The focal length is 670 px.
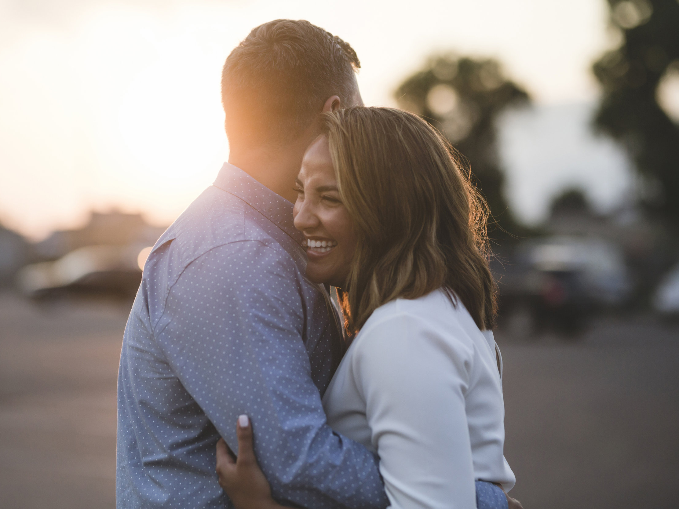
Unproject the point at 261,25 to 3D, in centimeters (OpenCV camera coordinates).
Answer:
(-23, -67, 195)

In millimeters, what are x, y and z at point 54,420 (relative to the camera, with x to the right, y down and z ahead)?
(-3385, 1971, 7824)

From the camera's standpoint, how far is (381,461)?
57.6 inches

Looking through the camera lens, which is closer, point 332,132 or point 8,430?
point 332,132

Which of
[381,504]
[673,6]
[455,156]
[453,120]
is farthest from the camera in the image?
[453,120]

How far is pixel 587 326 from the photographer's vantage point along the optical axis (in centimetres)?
1734

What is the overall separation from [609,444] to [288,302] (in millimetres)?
6203

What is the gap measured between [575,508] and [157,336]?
171 inches

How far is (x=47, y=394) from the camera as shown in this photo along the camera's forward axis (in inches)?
370

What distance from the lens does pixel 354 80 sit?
7.01 ft

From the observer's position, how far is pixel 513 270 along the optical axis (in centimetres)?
1668

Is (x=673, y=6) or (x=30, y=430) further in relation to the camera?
(x=673, y=6)

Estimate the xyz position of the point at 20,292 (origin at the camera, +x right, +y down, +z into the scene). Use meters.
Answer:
(-18.10, 2.13, 37.43)

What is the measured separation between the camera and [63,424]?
7.61 metres

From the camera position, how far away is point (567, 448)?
6.63m

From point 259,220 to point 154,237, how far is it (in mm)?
37364

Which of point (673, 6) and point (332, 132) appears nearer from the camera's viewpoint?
point (332, 132)

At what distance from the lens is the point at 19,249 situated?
48567 millimetres

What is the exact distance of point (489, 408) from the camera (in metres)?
1.60

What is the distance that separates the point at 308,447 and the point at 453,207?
71 cm

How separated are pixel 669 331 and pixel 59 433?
17.2 m

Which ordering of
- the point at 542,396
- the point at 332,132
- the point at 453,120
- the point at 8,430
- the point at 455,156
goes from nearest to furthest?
the point at 332,132 < the point at 455,156 < the point at 8,430 < the point at 542,396 < the point at 453,120

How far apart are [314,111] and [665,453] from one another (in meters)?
5.97
